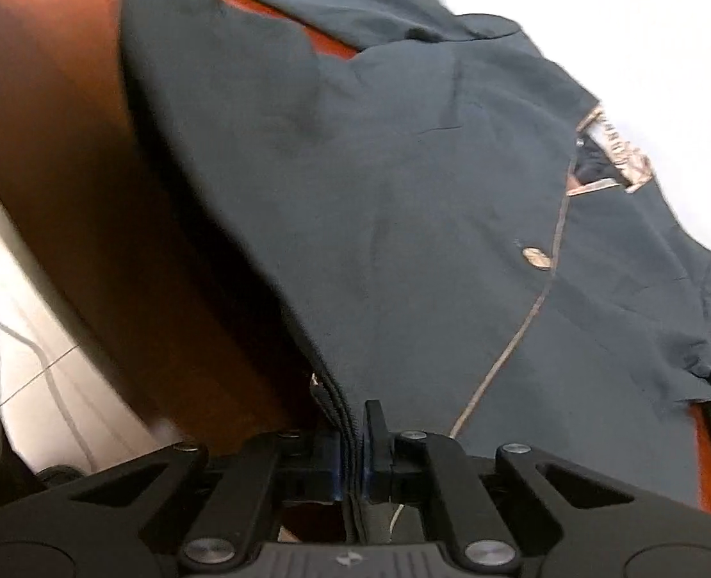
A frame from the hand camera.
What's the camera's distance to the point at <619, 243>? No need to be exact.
43 centimeters
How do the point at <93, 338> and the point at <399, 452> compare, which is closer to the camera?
The point at <399, 452>
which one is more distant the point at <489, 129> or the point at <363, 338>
The point at <489, 129>
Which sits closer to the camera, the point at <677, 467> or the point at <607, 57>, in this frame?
The point at <677, 467>
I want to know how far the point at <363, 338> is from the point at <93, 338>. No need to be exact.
13 centimeters
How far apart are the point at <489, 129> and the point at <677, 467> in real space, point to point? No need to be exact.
35 centimeters
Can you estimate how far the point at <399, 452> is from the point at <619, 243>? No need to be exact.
42 centimeters
